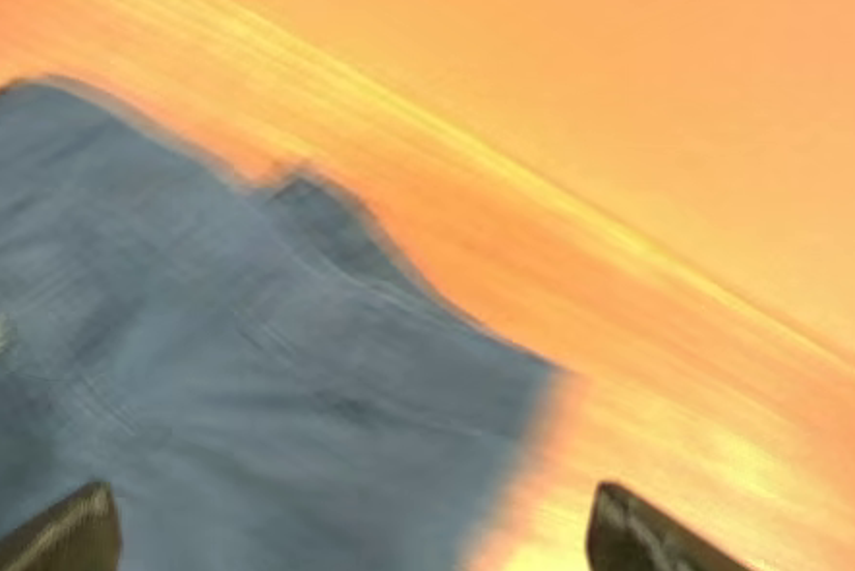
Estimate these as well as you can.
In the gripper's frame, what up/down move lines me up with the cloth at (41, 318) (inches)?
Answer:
Move the gripper 3.5 in down.
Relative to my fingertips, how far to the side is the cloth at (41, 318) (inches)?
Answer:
Best guess: 6.7 in to the left.
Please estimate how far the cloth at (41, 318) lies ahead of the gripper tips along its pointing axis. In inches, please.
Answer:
8.7 in in the pointing direction.
